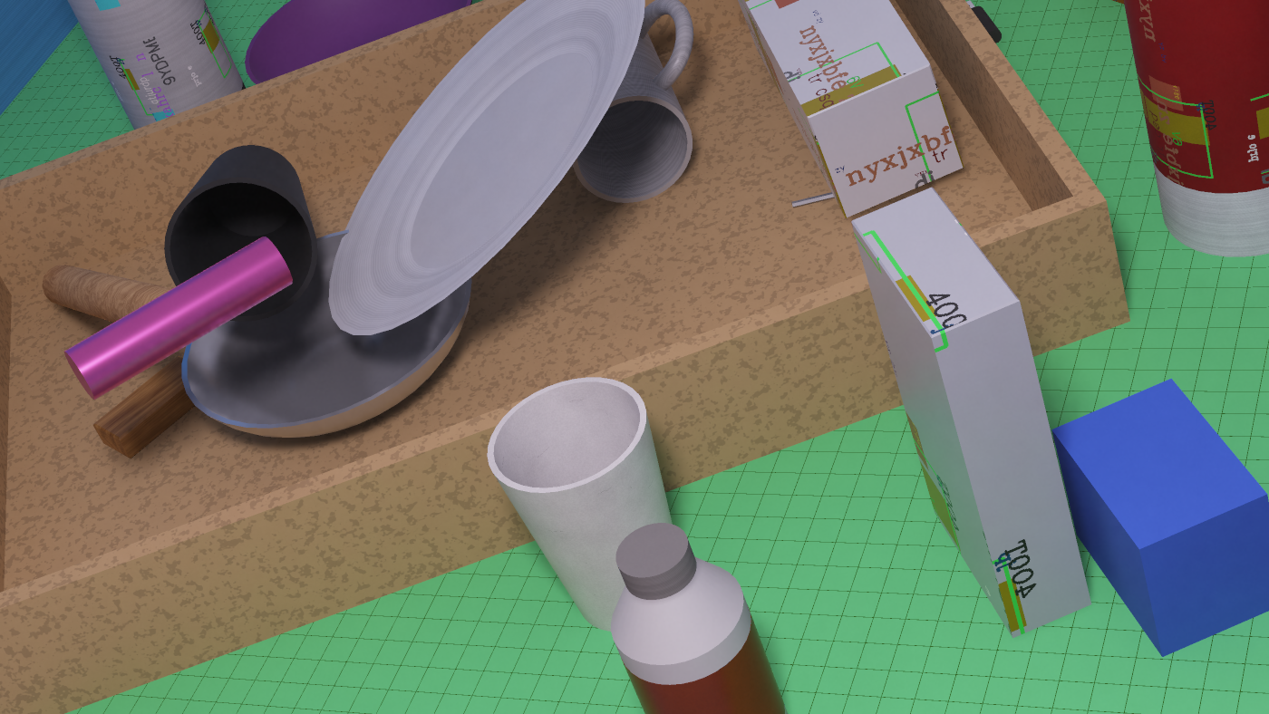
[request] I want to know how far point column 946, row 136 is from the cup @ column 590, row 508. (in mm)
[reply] Around 344 mm, point to point.
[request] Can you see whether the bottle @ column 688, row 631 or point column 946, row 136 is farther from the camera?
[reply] Looks like point column 946, row 136.
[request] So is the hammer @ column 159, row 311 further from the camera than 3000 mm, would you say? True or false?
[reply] False
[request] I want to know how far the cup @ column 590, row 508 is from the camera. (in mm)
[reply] That's 992 mm.
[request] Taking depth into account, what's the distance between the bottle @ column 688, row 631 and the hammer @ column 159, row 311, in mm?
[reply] 329 mm
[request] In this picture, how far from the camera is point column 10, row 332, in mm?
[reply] Roughly 1395 mm.
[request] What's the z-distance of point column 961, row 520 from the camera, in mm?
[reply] I'd estimate 987 mm.
